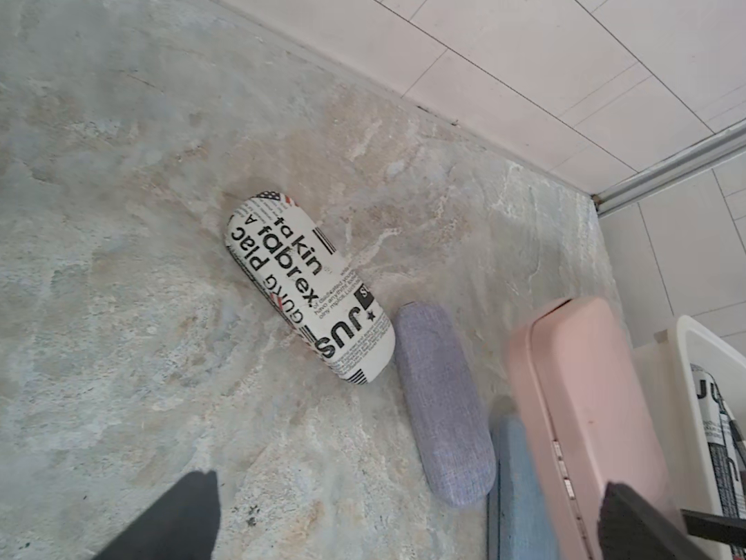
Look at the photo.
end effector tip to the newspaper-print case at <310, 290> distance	25.2cm
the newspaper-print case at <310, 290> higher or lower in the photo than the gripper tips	higher
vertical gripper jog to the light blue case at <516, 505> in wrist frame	down 29.2cm
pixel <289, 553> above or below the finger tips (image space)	below
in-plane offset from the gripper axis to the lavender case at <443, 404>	right 2.4cm; down 20.6cm
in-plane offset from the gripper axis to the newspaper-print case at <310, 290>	left 7.5cm; down 10.6cm
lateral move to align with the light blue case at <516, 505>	right 8.8cm
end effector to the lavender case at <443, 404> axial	21.1cm
